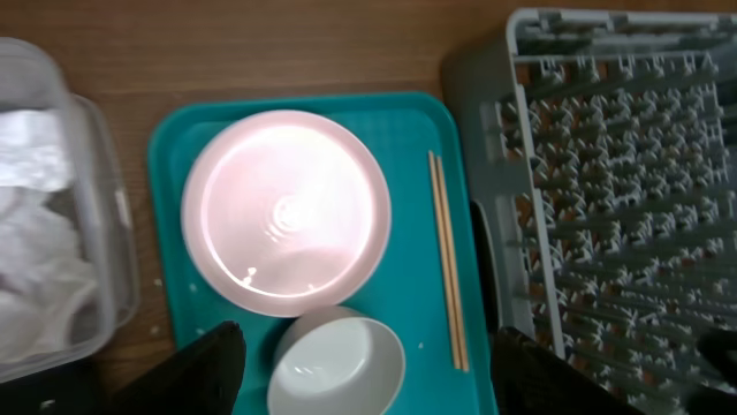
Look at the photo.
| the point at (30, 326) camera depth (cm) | 22 |
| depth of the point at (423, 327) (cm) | 40 |
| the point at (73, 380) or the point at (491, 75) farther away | point at (491, 75) |
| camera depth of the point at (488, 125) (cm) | 38 |
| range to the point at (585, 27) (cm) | 39 |
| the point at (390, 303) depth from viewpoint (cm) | 39 |
